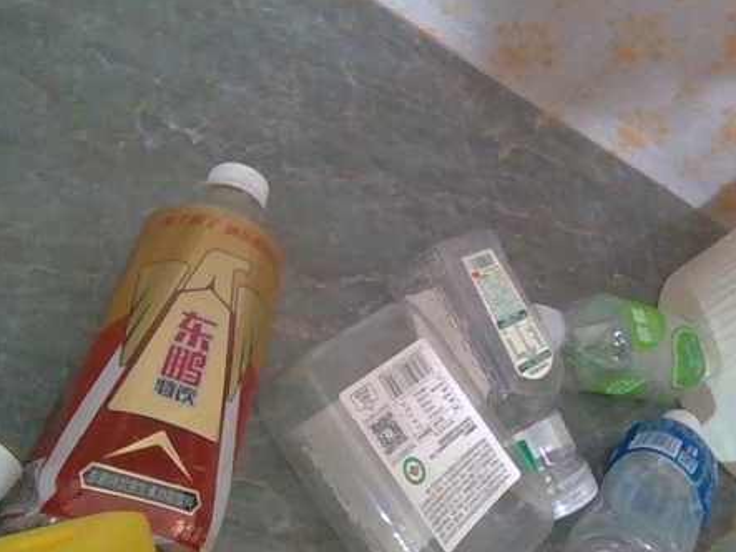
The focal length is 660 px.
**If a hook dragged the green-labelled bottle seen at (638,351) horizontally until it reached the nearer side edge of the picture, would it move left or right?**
right

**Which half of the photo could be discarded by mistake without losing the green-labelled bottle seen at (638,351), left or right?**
left

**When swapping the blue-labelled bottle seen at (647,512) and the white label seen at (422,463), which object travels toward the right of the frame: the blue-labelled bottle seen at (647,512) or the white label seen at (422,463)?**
the white label

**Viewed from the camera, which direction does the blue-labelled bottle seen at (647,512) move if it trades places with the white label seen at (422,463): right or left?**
left

